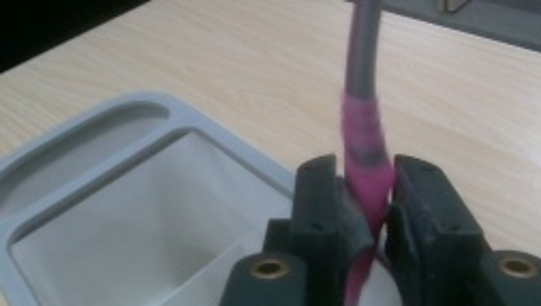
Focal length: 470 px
Less than 0.11 metres from the camera: is that where the point at (167, 221) is? No.
How far are the point at (148, 176) and the point at (191, 197) from each other? Tell me briefly. Approximately 0.033 metres.
Estimate the distance from the camera to the point at (191, 197). Tell me briefly. About 0.209 metres.
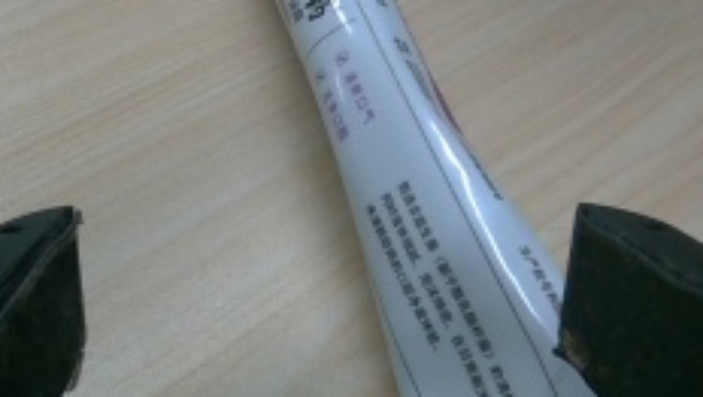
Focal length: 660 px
Less than 0.07 metres from the camera: is that where the point at (219, 313) is? No.
How far are the point at (186, 125) and the point at (446, 195) from each other? Tell me briefly. Approximately 0.071 metres.
Estimate the distance from the camera to the point at (349, 162). Tell me briefly. About 0.147 metres.
